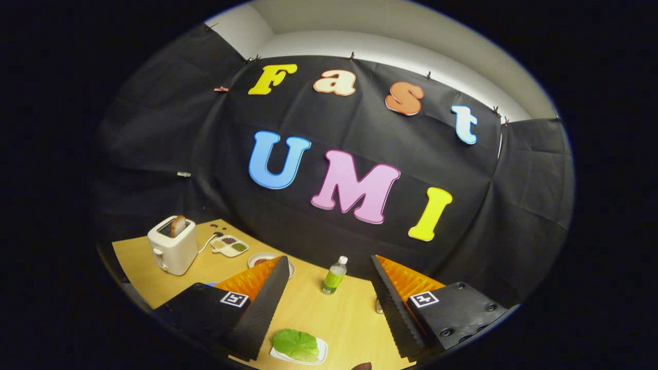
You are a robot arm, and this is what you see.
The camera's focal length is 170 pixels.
**Estimate the camera's range to the round white plate seen at (x=255, y=259). I need it in millimeters. Reply in plain English.**
I'd estimate 624 mm.

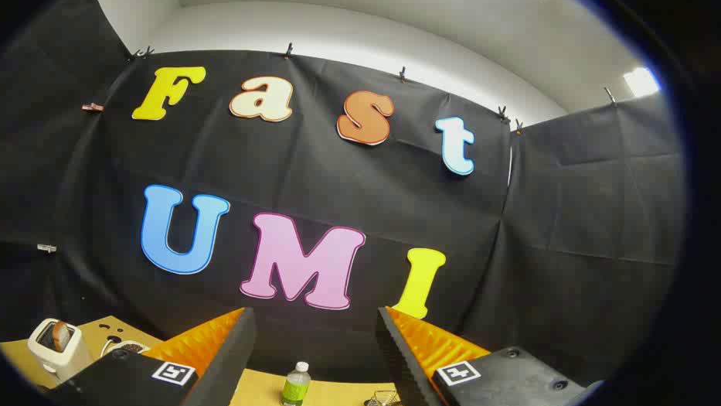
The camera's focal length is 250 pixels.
**Estimate the camera's range to the green label seen at (x=294, y=391). I need it in millimeters. Reply in plain English.**
I'd estimate 423 mm.

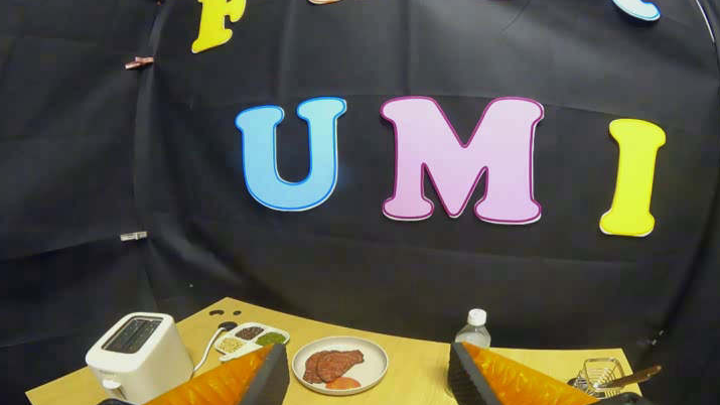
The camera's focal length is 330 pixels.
**Estimate the camera's range to the point at (x=402, y=189). I need it in millimeters. Reply in plain English.**
I'd estimate 733 mm.

